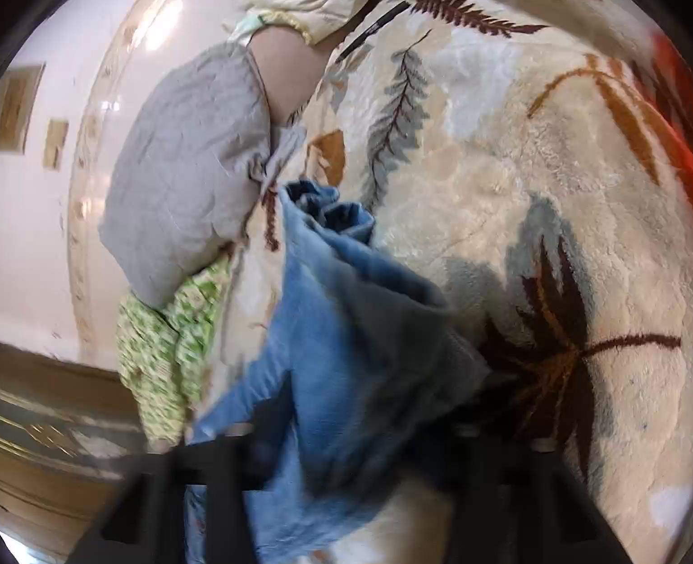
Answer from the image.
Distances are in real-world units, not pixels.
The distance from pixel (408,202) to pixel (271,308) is 20 cm.
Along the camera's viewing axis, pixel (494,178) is 12 cm out.
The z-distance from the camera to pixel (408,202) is 16 cm.
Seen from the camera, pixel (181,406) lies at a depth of 55 cm.
